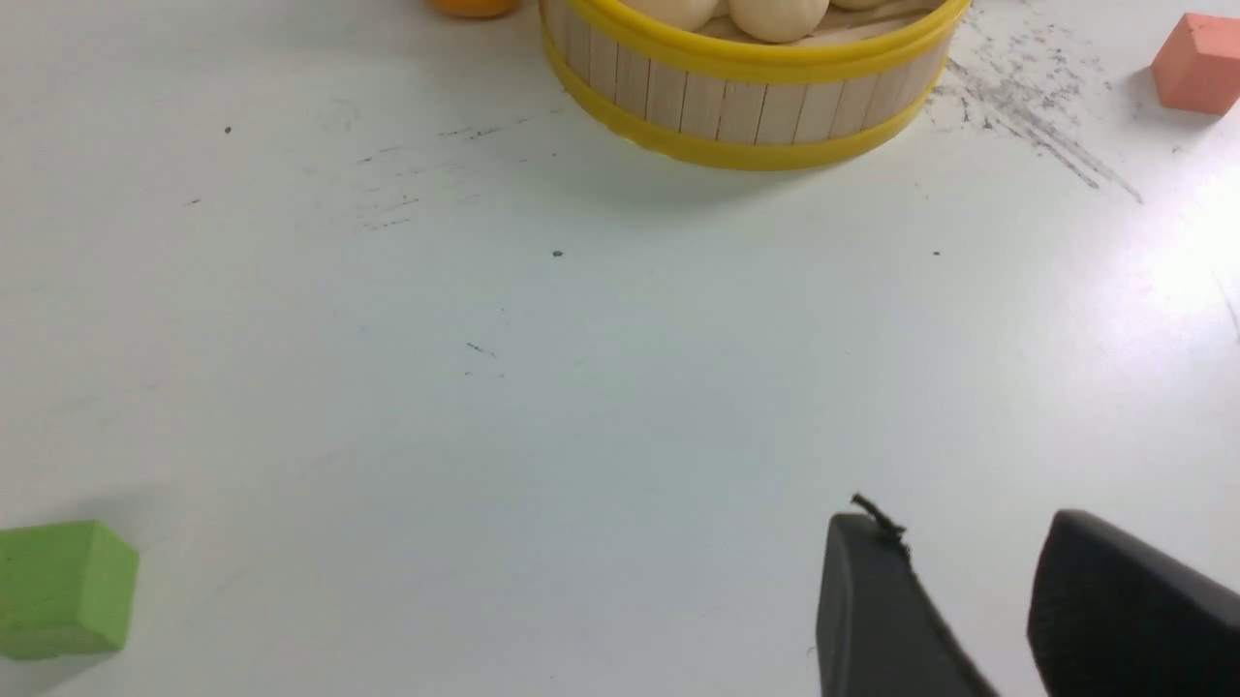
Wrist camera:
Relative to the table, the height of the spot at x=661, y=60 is 2.1 inches.
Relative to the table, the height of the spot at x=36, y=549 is 1.3 inches.
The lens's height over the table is 12.2 inches.
